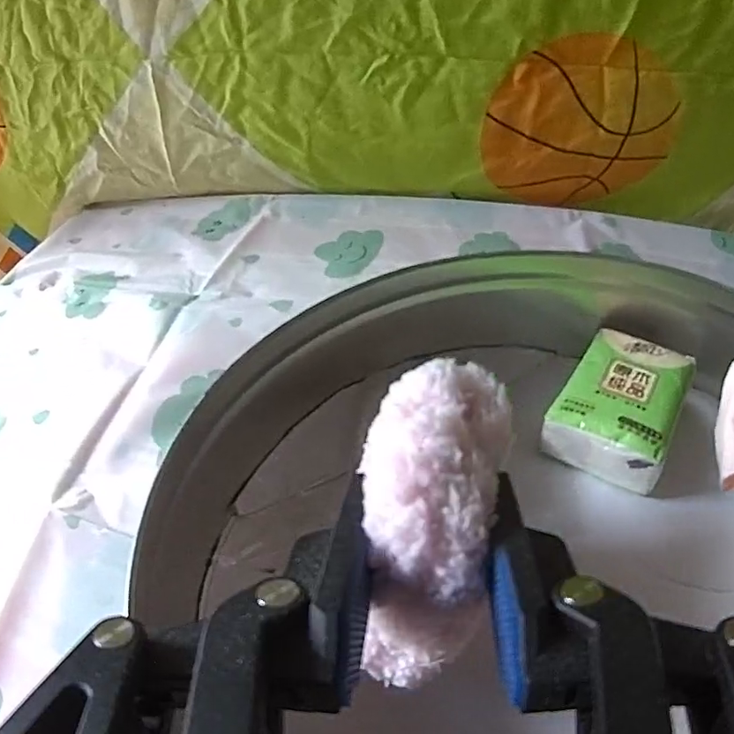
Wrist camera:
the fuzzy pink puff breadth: 0.023 m
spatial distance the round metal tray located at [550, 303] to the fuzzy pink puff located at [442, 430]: 0.151 m
